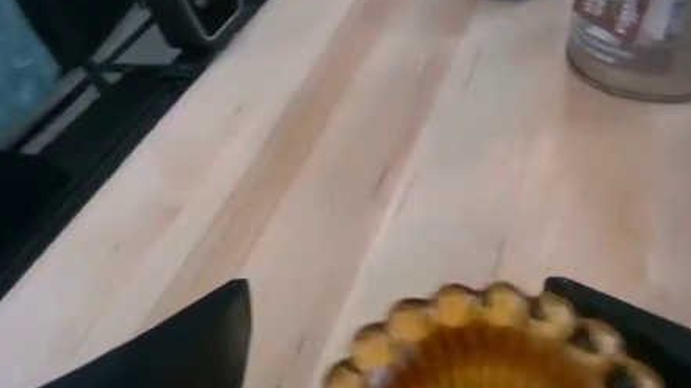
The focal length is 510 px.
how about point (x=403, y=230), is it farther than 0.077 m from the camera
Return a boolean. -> true
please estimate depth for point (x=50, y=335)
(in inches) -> It's roughly 7.3 in from the lens.
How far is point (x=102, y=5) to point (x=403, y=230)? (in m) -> About 2.512 m apart.
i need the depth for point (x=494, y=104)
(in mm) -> Depth: 223 mm.
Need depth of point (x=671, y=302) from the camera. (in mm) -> Close to 144 mm.
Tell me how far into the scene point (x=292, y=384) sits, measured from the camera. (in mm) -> Around 152 mm.
